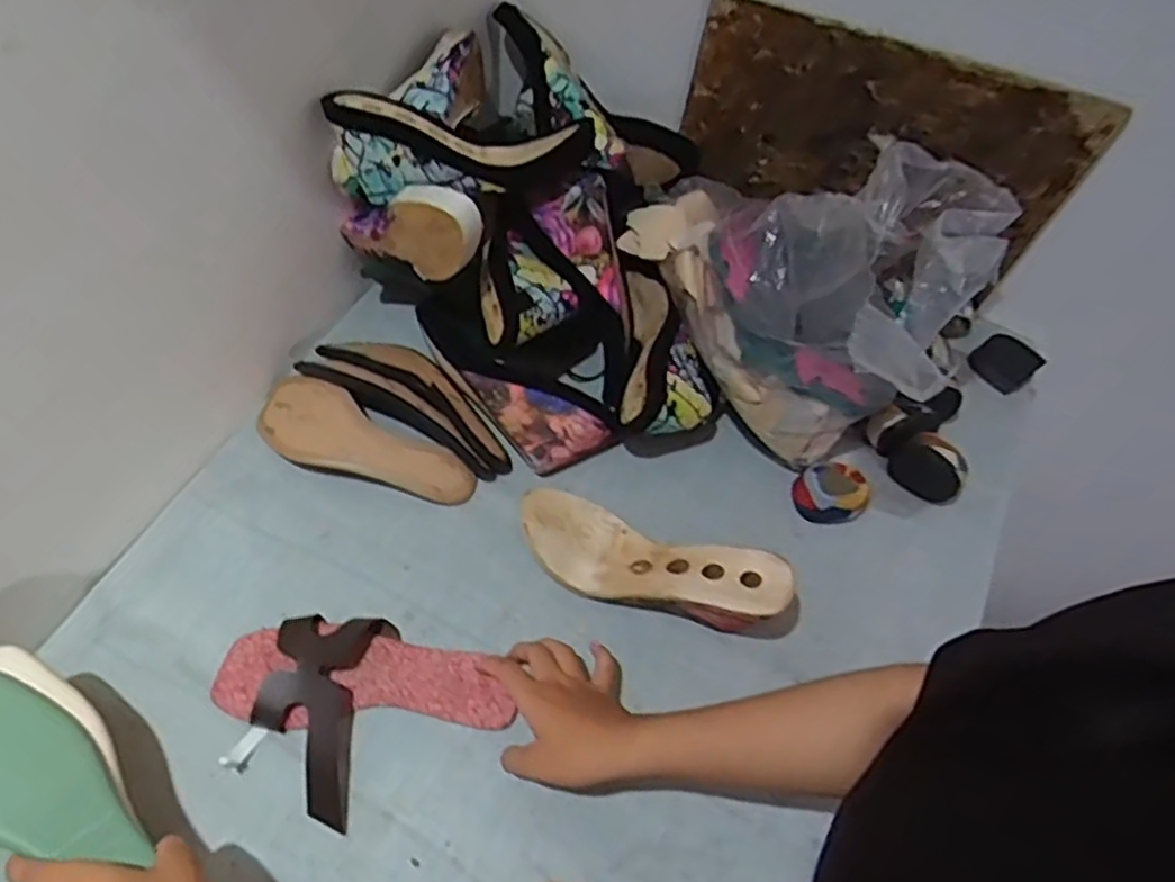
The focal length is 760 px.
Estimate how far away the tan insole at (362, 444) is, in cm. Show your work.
Opposite edges: (266, 402), (473, 494)
True size ~ 21.8 cm
Size in the image = sqrt((473 - 266)**2 + (494 - 402)**2) = 227 px
Distance from the camera = focal length * true size / size in the image = 760 * 21.8 / 227 = 73.0 cm
